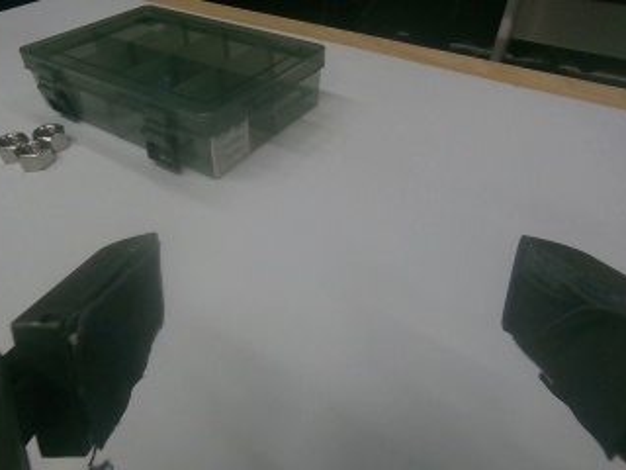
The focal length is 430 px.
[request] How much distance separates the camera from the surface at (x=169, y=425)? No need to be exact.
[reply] 6 in
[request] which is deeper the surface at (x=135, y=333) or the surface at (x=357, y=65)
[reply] The surface at (x=357, y=65)
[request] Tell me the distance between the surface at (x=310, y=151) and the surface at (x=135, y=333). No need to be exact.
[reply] 9 in
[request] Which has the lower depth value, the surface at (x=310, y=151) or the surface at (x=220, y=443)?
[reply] The surface at (x=220, y=443)
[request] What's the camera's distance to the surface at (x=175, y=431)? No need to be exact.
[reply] 6 in
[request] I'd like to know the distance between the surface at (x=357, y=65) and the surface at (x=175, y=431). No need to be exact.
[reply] 14 in
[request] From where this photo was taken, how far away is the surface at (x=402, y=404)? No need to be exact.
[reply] 7 in
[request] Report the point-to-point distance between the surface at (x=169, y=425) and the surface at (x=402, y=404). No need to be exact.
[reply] 4 in
